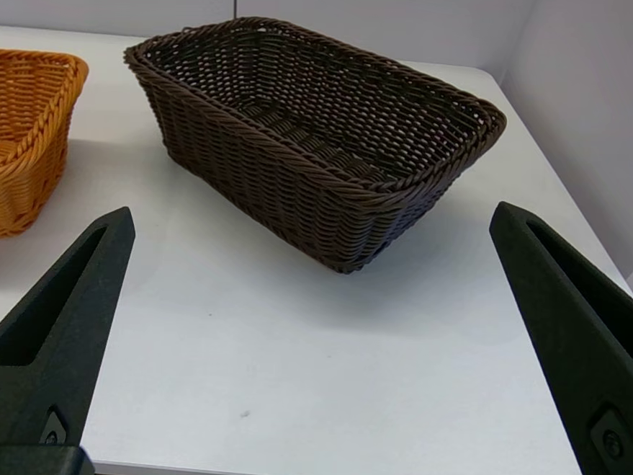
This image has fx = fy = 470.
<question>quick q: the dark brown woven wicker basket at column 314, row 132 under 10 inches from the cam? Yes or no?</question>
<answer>No</answer>
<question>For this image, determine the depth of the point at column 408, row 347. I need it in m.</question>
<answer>0.322 metres</answer>
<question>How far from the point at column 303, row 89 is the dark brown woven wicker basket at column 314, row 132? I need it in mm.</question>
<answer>46 millimetres</answer>
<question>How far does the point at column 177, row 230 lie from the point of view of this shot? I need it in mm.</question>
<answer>377 millimetres</answer>
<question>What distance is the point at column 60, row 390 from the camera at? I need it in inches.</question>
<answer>3.0 inches</answer>
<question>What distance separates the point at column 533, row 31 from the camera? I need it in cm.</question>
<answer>64.4 centimetres</answer>
